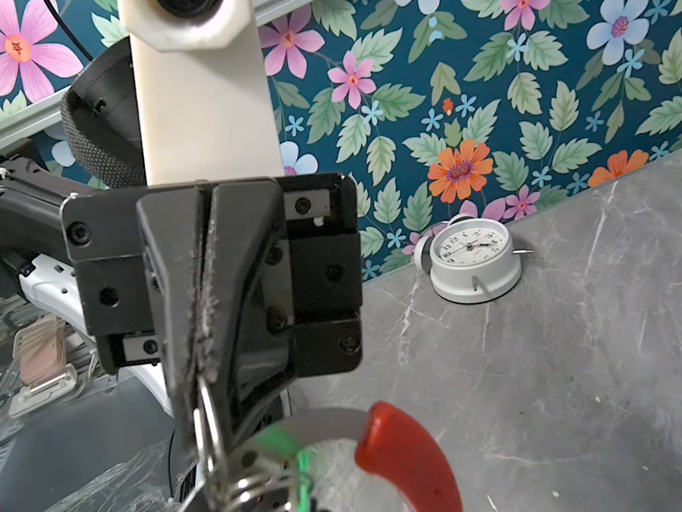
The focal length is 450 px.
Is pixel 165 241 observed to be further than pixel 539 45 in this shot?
No

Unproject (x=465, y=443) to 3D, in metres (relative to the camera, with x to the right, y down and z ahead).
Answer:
(0.121, 0.175, 0.457)

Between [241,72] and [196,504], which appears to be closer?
[196,504]

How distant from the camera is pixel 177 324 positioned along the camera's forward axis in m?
0.10

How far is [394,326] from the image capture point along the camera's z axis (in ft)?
2.02

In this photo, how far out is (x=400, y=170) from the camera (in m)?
0.73

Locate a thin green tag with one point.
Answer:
(305, 481)

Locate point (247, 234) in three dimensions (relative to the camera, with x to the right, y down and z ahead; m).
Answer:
(-0.026, -0.005, 0.125)

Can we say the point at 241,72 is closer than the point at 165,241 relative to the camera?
No

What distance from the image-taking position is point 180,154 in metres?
0.15

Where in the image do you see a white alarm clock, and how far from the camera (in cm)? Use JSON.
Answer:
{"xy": [472, 262], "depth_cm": 60.5}

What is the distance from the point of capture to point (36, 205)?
1.054 feet

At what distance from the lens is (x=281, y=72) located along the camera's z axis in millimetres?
625

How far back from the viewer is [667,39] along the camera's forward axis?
721 mm

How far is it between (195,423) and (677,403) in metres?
0.48

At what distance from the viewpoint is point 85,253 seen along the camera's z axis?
14.5 centimetres

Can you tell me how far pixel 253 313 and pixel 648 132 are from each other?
0.84 metres

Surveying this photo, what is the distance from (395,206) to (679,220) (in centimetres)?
36.2

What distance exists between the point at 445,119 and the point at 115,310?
24.87 inches
